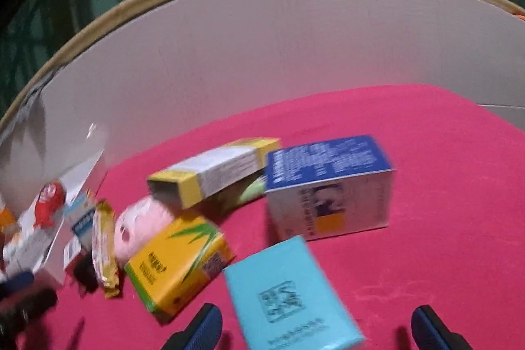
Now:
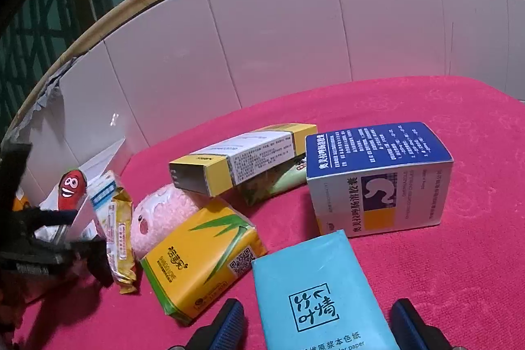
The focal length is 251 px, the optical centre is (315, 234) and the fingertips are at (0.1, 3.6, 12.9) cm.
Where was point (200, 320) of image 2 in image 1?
[177, 319]
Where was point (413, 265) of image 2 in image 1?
[363, 262]
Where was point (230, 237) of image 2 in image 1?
[201, 243]
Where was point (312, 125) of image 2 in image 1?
[275, 140]
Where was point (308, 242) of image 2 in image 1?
[271, 247]
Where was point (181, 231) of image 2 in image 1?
[160, 239]
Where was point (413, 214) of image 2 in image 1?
[361, 218]
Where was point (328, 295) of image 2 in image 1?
[292, 290]
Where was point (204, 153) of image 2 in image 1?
[178, 169]
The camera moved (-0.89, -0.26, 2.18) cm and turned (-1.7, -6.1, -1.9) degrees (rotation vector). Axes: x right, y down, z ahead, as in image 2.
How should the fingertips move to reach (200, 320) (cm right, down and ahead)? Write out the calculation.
Match in image 1: (177, 319)
Lens distortion: too large to triangulate
Depth by eye ≈ 13.3 cm
Right of the camera ≈ -7.0 cm
Down from the camera ≈ 5.1 cm
Offset = (right, down, depth) - fingertips = (-7.0, 5.1, 13.3) - (0.1, 3.6, 12.9) = (-7.1, 1.5, 0.4) cm
Between the fingers? no
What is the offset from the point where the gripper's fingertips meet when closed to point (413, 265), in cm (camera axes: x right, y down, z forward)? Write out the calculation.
Match in image 1: (363, 262)
Lens distortion: too large to triangulate
Depth by eye ≈ 13.3 cm
Right of the camera ≈ 5.5 cm
Down from the camera ≈ 1.7 cm
Offset = (right, down, depth) - fingertips = (5.5, 1.7, 13.3) - (0.1, 3.6, 12.9) = (5.4, -1.9, 0.4) cm
Between the fingers? no
